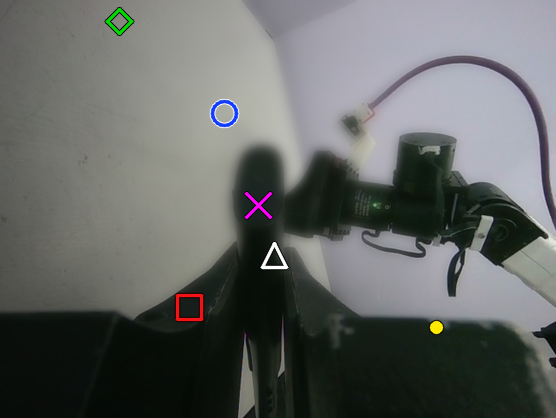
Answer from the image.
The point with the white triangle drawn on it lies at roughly 0.094 meters from the camera.
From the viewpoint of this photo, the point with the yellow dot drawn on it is 0.033 meters away.
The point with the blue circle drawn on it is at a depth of 0.508 meters.
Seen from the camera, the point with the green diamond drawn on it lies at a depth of 0.333 meters.
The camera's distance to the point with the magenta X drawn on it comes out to 0.090 meters.
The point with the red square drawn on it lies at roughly 0.080 meters from the camera.
